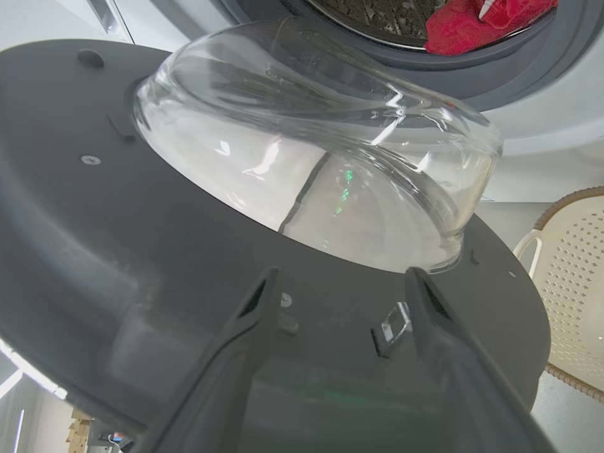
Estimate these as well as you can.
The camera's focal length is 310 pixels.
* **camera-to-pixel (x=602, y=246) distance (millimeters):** 345
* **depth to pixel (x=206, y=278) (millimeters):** 122
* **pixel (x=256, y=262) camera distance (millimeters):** 136
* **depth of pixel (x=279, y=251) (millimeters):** 143
